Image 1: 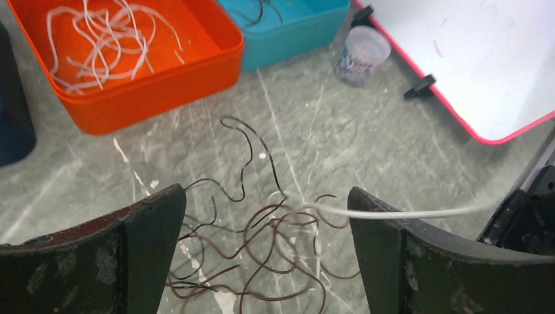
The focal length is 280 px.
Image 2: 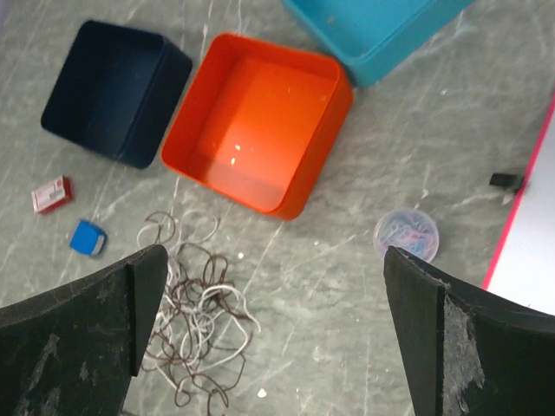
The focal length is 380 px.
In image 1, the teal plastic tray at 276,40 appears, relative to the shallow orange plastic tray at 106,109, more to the right.
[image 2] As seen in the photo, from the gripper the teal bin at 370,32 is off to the right.
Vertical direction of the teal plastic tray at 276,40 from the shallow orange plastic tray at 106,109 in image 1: up
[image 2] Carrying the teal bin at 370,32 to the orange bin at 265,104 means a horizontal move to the left in the frame.
